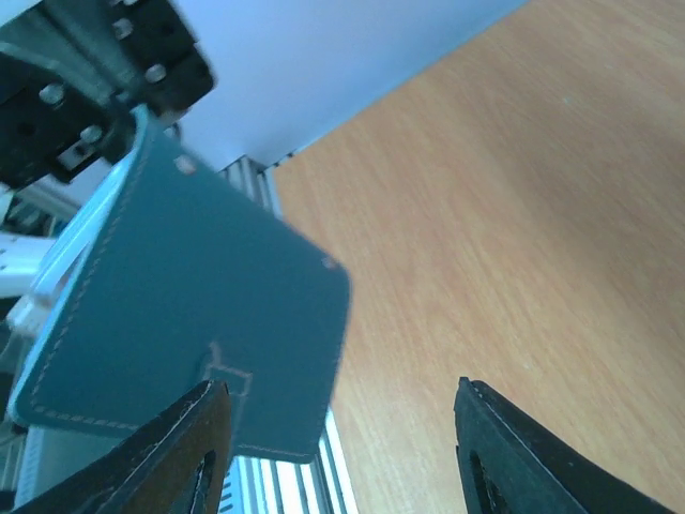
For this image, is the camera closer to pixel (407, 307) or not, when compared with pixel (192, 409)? No.
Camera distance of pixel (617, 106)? 45.6 centimeters.
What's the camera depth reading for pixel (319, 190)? 62.8 centimeters.
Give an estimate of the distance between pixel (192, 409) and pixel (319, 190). 56.6 centimeters.
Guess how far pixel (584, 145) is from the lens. 45.4 centimeters.
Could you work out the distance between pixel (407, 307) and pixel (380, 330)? 3.9 centimeters.
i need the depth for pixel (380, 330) 47.1 centimeters.
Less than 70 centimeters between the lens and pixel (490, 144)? Yes.
